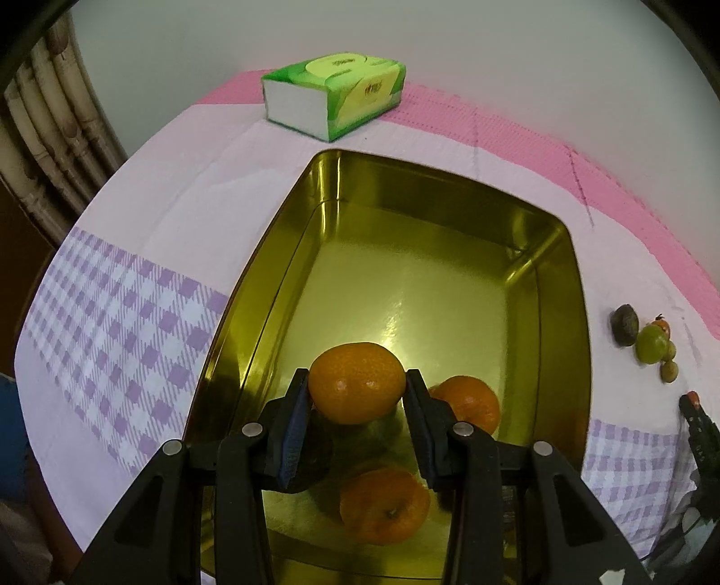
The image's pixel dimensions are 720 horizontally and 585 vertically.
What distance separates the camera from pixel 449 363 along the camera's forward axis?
0.490 ft

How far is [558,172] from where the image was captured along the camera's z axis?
249 mm

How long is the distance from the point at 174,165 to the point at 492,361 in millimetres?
335

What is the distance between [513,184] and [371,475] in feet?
0.892

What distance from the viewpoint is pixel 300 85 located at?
18.7cm

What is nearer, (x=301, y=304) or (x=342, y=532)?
(x=342, y=532)

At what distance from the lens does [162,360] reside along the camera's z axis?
13.9 cm

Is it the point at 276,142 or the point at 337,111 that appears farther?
the point at 276,142

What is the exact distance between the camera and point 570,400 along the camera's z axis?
0.109m

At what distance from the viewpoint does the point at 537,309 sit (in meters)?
0.167

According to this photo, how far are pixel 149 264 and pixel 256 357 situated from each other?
0.403 feet

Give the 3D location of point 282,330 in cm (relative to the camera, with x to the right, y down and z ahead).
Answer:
(-4.2, 1.4, 15.1)

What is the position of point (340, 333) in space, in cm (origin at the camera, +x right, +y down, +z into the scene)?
(-1.0, 1.5, 15.3)

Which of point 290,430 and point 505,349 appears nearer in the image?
point 290,430

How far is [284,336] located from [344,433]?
2.43 inches

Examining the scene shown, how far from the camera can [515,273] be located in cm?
17.7

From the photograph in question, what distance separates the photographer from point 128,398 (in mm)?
126

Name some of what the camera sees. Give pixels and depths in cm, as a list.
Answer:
- green tissue pack (335, 94): 18.6 cm
- gold tin (576, 289): 12.5 cm
- mandarin (357, 383): 10.2 cm
